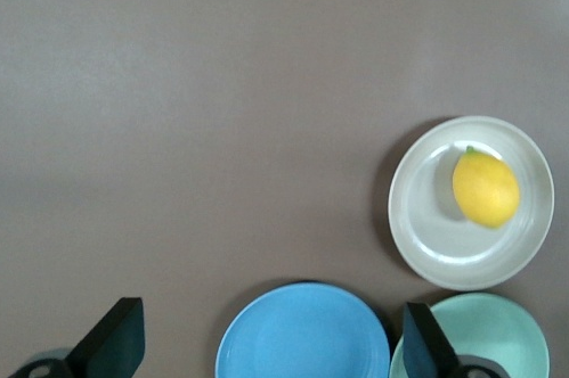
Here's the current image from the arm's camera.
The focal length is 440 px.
Q1. To make more packing room between the gripper and the lemon, which direction should the lemon be pushed, as seen from the camera, left or right? Format: JSON
A1. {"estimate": "right"}

Q2. Assuming grippers parked at each side edge of the image and the closer one picks things up, will the right gripper pick up the lemon? Format: JSON
A2. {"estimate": "yes"}

